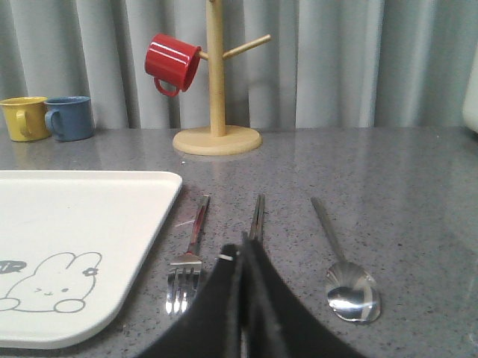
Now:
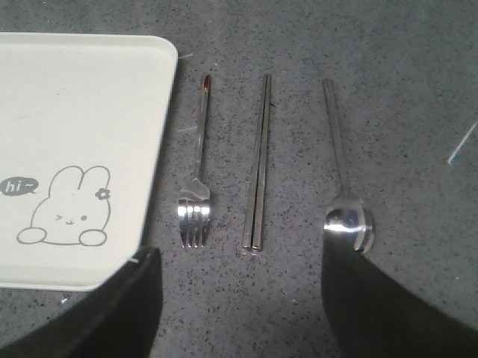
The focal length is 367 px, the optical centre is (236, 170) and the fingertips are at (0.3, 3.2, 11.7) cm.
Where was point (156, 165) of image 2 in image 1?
[149, 250]
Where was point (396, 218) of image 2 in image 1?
[402, 290]
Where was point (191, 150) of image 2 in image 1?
[187, 241]
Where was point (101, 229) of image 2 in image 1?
[81, 298]
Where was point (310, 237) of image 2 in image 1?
[311, 306]
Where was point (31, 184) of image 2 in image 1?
[19, 265]
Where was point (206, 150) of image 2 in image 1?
[202, 241]
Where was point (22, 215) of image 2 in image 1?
[0, 288]
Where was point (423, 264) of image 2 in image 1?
[443, 328]
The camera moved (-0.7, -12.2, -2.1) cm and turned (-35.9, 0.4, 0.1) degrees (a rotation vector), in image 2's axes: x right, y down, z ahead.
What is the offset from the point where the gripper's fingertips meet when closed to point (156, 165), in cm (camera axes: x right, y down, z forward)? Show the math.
Match in image 1: (149, 250)
Lens distortion: small
With the camera's turn undone = (149, 250) rotated by (35.9, -0.4, -0.1) degrees = (140, 10)
Disparity in y = 10 - 165 = -155 px
Pixels from centre = 10 - 170 = -160 px
Depth = (focal length · move down - pixels from centre · move ahead) / disparity = (367 · (-12.2) - (-160) · (-2.1)) / (-155) = (-4477.4 - 336) / (-155) = -4813.4 / (-155) = 31.1 cm
Right of the camera = (x - centre x) · depth / focal length = (156 - 236) · 31.1 / 367 = -6.8 cm
Down from the camera = (y - centre y) · depth / focal length = (165 - 170) · 31.1 / 367 = -0.4 cm
Offset = (right, down, depth) - fingertips = (-6.8, -0.4, 31.1) - (0.3, 3.2, 11.7) = (-7.1, -3.6, 19.4) cm
If I closed now, would that point be between the fingertips? no
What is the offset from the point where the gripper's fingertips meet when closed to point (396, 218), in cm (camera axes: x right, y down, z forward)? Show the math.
Match in image 1: (402, 290)
Lens distortion: small
With the camera's turn undone = (402, 290) rotated by (35.9, -0.4, -0.1) degrees = (399, 52)
Disparity in y = 52 - 218 = -166 px
Pixels from centre = 52 - 170 = -118 px
Depth = (focal length · move down - pixels from centre · move ahead) / disparity = (367 · (-12.2) - (-118) · (-2.1)) / (-166) = (-4477.4 - 247.8) / (-166) = -4725.2 / (-166) = 28.5 cm
Right of the camera = (x - centre x) · depth / focal length = (396 - 236) · 28.5 / 367 = 12.4 cm
Down from the camera = (y - centre y) · depth / focal length = (218 - 170) · 28.5 / 367 = 3.7 cm
Offset = (right, down, depth) - fingertips = (12.4, 3.7, 28.5) - (0.3, 3.2, 11.7) = (12.1, 0.5, 16.8) cm
If I closed now, would that point be between the fingertips? no
